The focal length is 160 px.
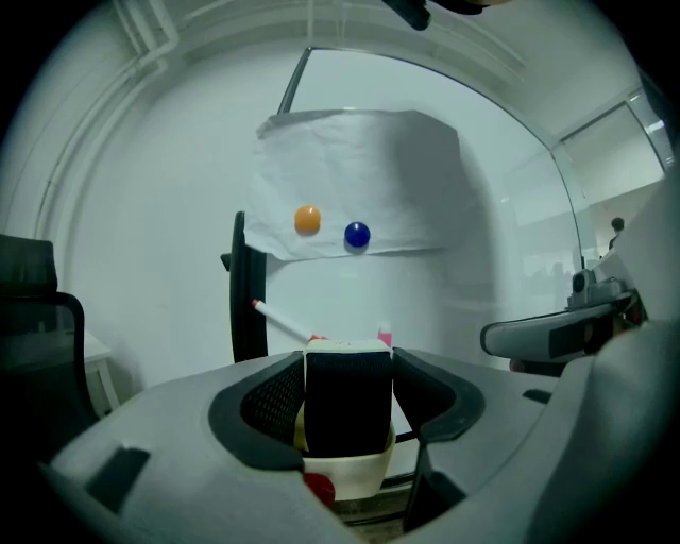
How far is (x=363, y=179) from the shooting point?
181 mm

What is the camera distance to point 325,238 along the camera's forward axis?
17.8 centimetres

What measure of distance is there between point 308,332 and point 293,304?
0.04 meters

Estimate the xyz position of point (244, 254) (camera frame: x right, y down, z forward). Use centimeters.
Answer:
(-11.1, -2.0, 16.1)

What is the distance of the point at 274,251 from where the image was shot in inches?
6.39

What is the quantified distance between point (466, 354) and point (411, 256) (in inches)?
6.65

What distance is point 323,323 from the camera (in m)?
0.17

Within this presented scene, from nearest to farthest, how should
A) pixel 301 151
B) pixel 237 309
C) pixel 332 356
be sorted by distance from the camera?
pixel 332 356, pixel 237 309, pixel 301 151

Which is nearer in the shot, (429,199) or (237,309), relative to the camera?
(237,309)

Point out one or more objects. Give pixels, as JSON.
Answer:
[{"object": "box", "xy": [355, 476]}, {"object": "eraser", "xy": [349, 398]}]

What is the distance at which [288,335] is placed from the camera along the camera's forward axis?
6.62 inches

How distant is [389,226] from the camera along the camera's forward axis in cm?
18.3

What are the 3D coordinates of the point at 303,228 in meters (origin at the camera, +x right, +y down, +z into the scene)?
(-0.047, -0.049, 0.174)

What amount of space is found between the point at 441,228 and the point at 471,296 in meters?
0.10

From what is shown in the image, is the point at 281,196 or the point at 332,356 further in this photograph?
the point at 281,196

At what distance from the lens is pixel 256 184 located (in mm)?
169

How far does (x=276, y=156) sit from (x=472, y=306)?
1.097 ft

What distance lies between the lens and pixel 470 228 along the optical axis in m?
0.20
